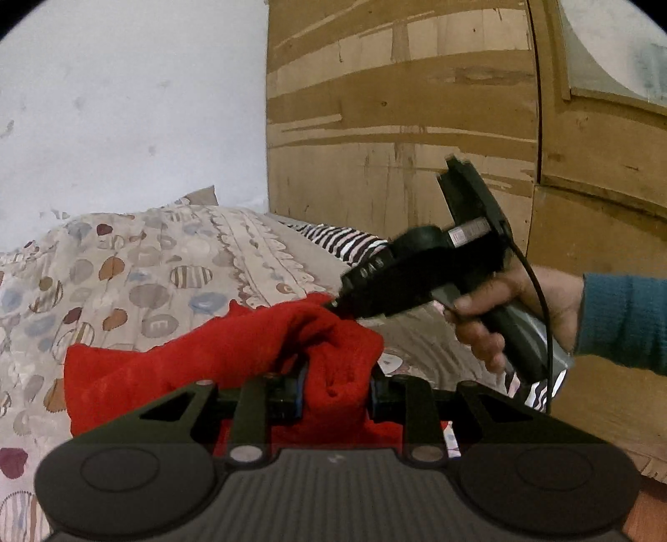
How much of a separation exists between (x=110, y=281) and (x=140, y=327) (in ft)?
0.56

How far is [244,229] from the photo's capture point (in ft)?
2.27

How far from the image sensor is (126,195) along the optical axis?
3.814ft

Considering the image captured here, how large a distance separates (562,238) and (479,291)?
23.28 inches

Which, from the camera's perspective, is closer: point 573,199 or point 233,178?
point 573,199

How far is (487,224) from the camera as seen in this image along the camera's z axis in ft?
0.64

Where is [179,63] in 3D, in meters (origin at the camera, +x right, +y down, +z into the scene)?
(-0.778, -1.110, 1.071)

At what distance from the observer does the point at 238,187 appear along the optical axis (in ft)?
4.99

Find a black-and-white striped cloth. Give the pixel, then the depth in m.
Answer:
[342, 241], 0.789 m

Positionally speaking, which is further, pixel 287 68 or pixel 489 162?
pixel 287 68

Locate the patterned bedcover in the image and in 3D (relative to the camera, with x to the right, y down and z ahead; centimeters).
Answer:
(146, 270), at (-35.4, -3.4, 49.6)

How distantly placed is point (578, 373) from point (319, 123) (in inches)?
49.95

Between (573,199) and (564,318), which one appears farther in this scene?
(573,199)

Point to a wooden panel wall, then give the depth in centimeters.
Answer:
(396, 124), 87.3 centimeters

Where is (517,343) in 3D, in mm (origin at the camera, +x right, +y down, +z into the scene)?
(132, 40, 197)

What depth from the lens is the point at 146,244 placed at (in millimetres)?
562

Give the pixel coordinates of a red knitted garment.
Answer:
(234, 346)

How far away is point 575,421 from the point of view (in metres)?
0.61

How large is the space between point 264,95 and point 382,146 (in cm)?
92.2

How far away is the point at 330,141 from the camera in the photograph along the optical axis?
1132 mm

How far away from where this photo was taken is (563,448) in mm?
49
